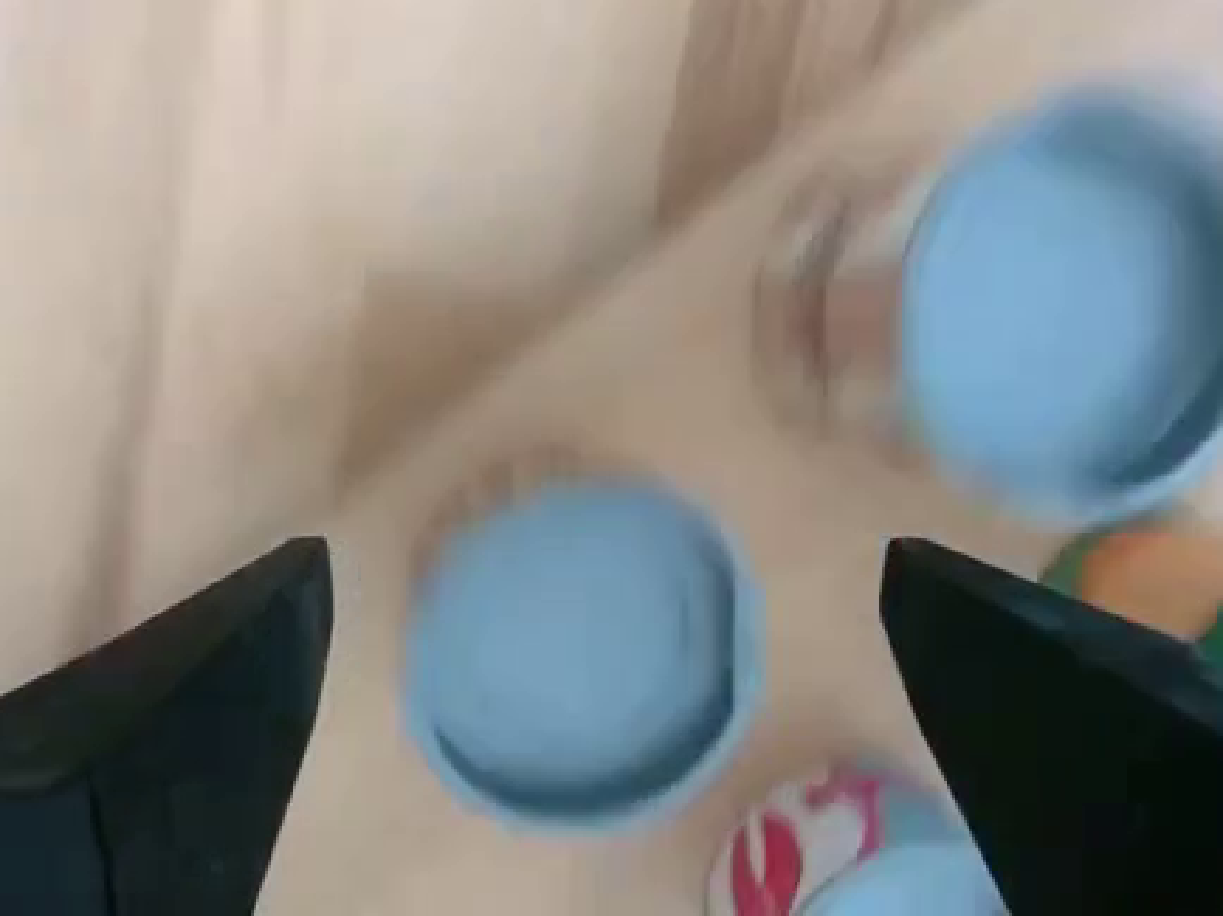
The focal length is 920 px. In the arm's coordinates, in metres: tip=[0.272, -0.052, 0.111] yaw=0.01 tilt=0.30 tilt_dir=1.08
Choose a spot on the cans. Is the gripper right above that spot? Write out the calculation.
Cans: at (579, 649)
Going straight down, the gripper lands at: (550, 494)
Offset right in the picture ≈ 0.005 m
Offset up in the picture ≈ -0.028 m
Picture right, in the arm's axes = (cos(yaw), sin(yaw)) = (cos(0.01), sin(0.01)) = (1.000, 0.010)
Picture up, in the arm's axes = (-sin(yaw), cos(yaw)) = (-0.010, 1.000)
Move = offset right × picture right + offset up × picture up = 0.005 × (1.000, 0.010) + (-0.028) × (-0.010, 1.000) = (0.005, -0.028) m
Target = tip + move = (0.272, -0.052) + (0.005, -0.028) = (0.277, -0.080) m
Distance to move = √(0.005² + (-0.028)²) = 0.028 m
Lined up (within 0.02 m)? 0.028 ≥ 0.02, so no
